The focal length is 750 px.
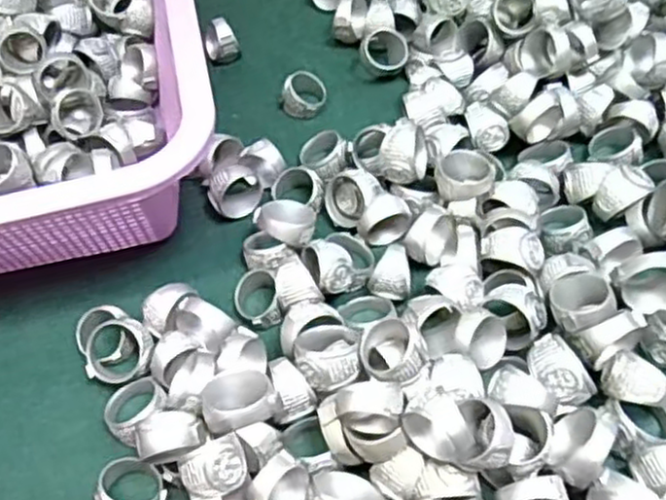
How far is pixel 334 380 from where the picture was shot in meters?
0.292

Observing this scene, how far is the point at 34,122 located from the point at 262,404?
19.9 centimetres

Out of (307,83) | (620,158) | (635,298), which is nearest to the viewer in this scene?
(635,298)

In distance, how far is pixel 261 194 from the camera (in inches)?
14.71

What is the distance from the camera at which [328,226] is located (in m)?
0.363

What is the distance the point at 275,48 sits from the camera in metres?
0.448

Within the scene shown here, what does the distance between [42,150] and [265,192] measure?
0.377ft

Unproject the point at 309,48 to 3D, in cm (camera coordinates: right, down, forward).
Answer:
(-1.4, -12.0, 44.4)

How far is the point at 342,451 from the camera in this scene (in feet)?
0.912

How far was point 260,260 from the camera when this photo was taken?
0.340 metres

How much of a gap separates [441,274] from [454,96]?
102mm

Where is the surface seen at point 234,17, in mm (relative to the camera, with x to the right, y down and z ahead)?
(-62, -145, 465)

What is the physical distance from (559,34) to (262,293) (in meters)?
0.191

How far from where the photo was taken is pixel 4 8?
386 millimetres

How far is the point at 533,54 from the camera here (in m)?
0.389

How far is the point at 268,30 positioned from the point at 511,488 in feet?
1.004

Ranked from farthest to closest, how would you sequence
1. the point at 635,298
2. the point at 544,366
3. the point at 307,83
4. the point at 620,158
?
the point at 307,83 > the point at 620,158 > the point at 635,298 > the point at 544,366

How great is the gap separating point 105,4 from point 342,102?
0.487 feet

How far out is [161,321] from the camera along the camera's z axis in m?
0.317

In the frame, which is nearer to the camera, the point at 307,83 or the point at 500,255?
the point at 500,255

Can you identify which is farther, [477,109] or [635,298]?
[477,109]

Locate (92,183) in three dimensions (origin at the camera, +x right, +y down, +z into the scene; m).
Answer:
(-0.100, -0.028, 0.308)

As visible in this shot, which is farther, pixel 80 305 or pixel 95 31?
pixel 95 31
